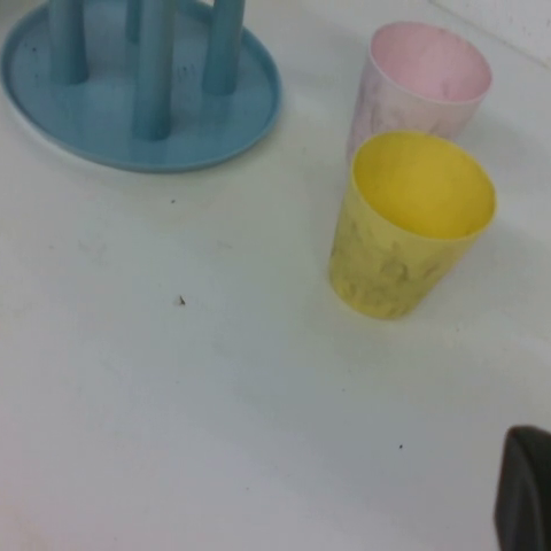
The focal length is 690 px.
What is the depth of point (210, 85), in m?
0.489
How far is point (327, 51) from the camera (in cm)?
55.2
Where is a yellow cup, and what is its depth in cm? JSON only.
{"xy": [420, 198], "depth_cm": 39.7}
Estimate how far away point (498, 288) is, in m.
0.437
